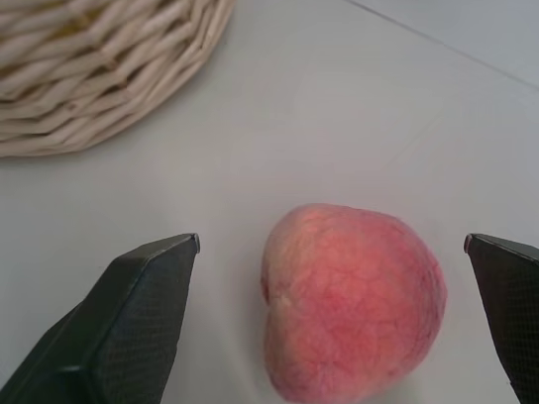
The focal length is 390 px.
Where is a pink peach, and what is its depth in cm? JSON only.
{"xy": [347, 304], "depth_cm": 9.5}
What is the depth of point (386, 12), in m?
0.215
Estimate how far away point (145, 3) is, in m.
0.128
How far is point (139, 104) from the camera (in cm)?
15.0
